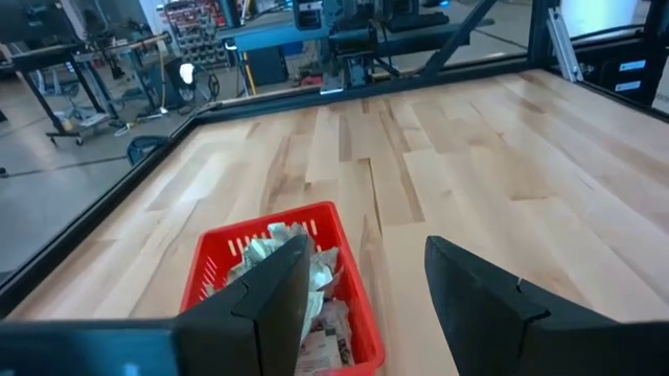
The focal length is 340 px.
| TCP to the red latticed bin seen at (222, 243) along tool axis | 12.8 cm |
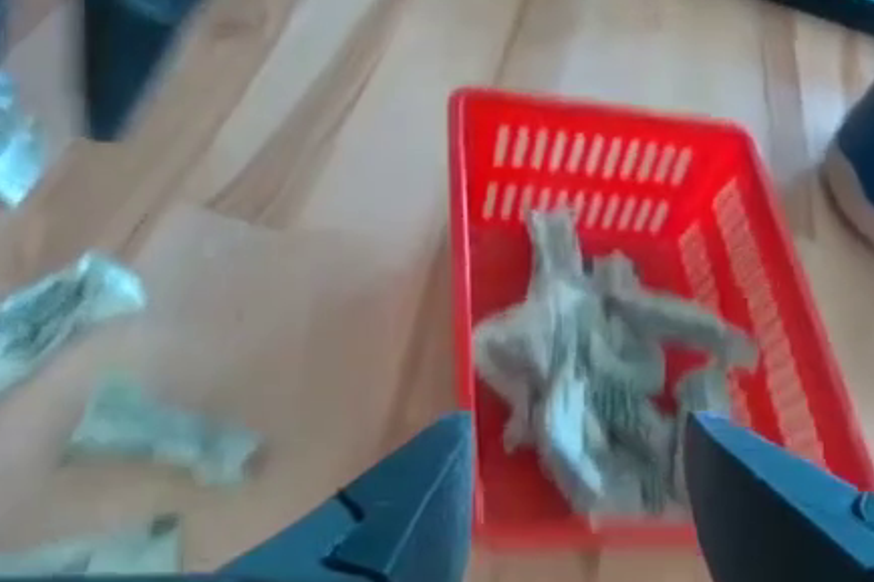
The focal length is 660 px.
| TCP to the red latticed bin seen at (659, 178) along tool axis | 16.2 cm |
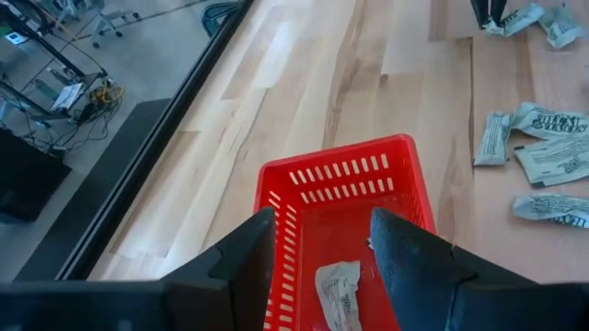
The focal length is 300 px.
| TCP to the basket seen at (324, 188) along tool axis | 12.2 cm |
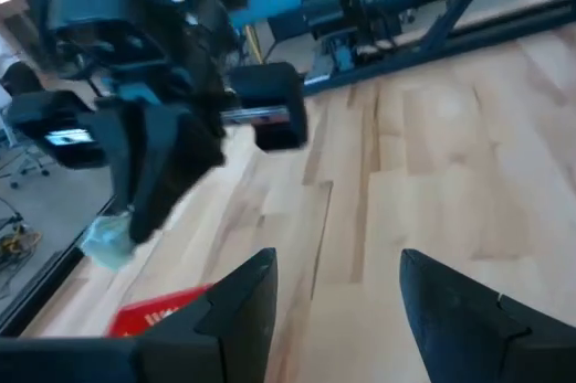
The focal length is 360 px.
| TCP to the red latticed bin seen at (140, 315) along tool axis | 14.9 cm |
